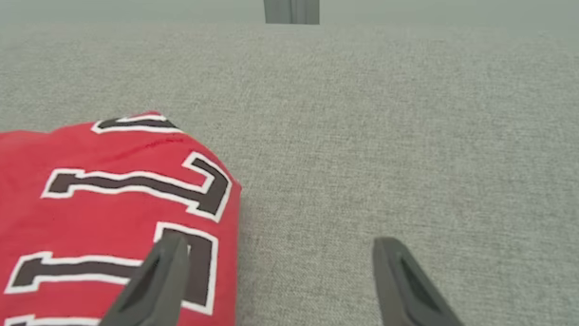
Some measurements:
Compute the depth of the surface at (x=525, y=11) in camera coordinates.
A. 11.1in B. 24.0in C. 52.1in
B.
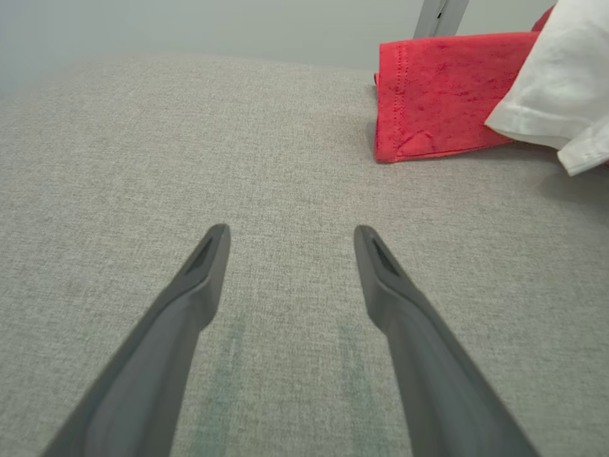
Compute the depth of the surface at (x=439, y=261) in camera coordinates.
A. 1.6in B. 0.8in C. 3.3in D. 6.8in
D.
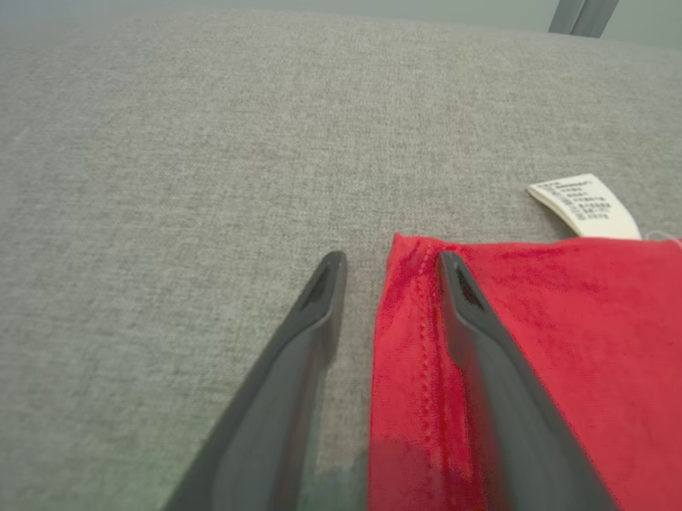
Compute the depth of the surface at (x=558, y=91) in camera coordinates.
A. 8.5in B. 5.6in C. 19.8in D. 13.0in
B.
